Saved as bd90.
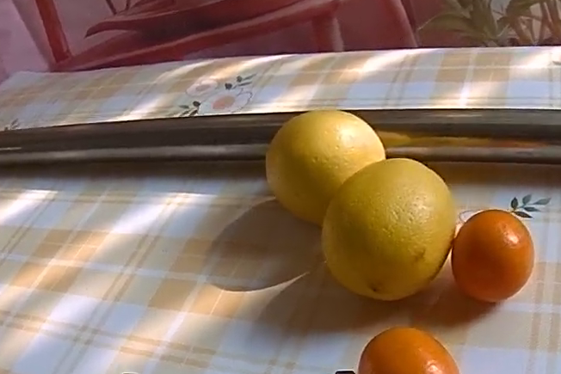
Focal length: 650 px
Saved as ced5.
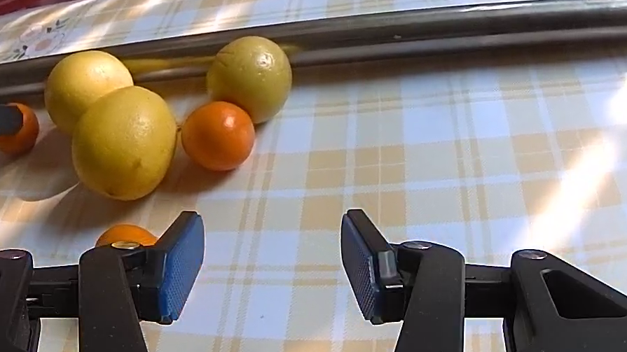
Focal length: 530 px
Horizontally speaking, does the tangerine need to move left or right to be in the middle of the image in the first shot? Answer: left
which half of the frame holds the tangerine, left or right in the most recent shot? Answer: left
